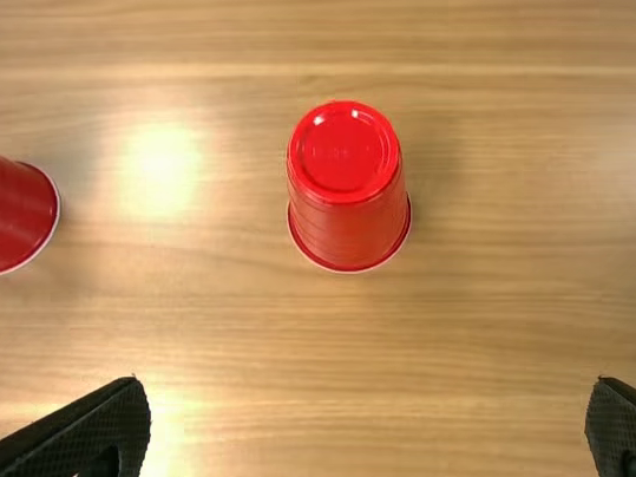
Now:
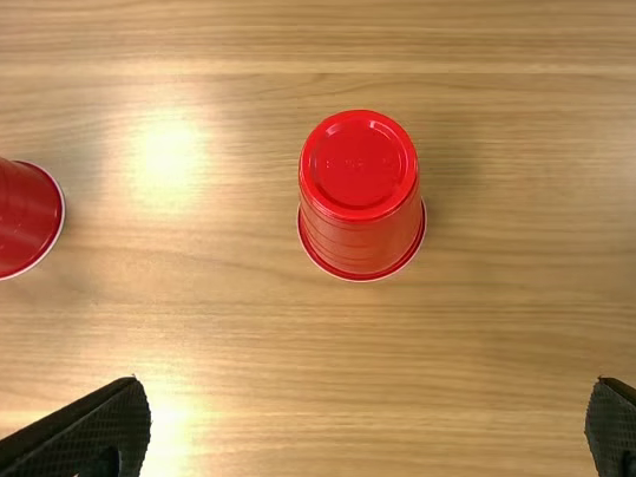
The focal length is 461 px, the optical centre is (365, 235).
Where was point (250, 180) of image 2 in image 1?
[242, 176]
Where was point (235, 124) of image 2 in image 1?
[228, 124]
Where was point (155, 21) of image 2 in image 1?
[149, 27]
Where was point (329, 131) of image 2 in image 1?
[316, 121]
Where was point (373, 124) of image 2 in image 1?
[356, 114]
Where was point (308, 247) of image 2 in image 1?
[297, 239]
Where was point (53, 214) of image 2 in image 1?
[48, 211]
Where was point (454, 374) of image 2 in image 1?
[441, 362]
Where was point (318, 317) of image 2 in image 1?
[307, 307]
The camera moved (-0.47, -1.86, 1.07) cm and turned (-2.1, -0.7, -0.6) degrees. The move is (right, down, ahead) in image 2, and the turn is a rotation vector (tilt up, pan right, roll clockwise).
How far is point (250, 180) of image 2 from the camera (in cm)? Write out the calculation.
Same point in image 1: (242, 176)
Lens distortion: small
Without the rotation = (242, 176) rotated by (2.1, 0.7, 0.6) degrees = (248, 158)
Shift in y = 158 − 180 = -22 px
Pixels from centre = 158 − 235 = -77 px
Depth = (focal length × move down − pixels from centre × move ahead) ÷ shift = (461 × (-1.86) − (-77) × 1.07) ÷ (-22) = (-857.46 − (-82.39)) ÷ (-22) = -775.07 ÷ (-22) = 35.2 cm
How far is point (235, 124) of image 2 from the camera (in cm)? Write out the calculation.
Same point in image 1: (228, 124)
Lens distortion: small
Without the rotation = (228, 124) rotated by (2.1, 0.7, 0.6) degrees = (234, 105)
Shift in y = 105 − 124 = -19 px
Pixels from centre = 105 − 235 = -130 px
Depth = (focal length × move down − pixels from centre × move ahead) ÷ shift = (461 × (-1.86) − (-130) × 1.07) ÷ (-19) = (-857.46 − (-139.1)) ÷ (-19) = -718.36 ÷ (-19) = 37.8 cm
